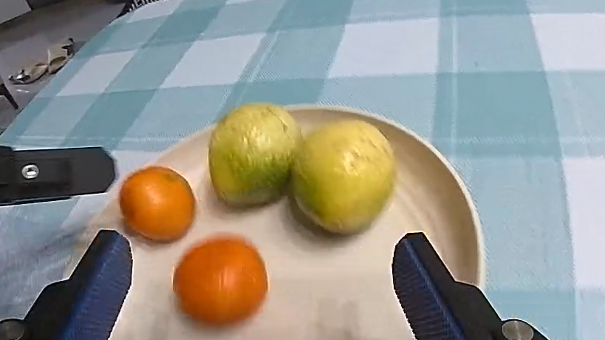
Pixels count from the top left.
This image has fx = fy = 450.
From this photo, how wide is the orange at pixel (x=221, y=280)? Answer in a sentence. I'd say 4.1 cm.
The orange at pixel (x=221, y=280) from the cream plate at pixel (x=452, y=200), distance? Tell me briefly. About 10.6 cm.
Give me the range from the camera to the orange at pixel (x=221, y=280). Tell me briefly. Roughly 18.0 cm.
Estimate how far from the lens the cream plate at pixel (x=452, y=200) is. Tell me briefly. Somewhere near 18.7 cm.
